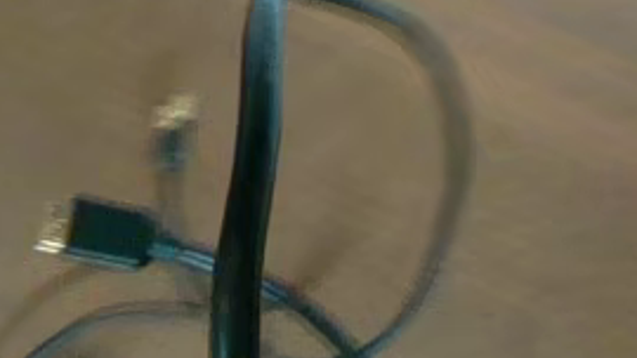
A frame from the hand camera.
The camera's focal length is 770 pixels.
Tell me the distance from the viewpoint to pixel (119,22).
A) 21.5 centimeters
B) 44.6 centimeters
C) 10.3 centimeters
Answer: B)
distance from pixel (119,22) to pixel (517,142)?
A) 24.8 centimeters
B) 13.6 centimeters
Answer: A)
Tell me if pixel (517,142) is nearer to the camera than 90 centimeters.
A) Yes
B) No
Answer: A)
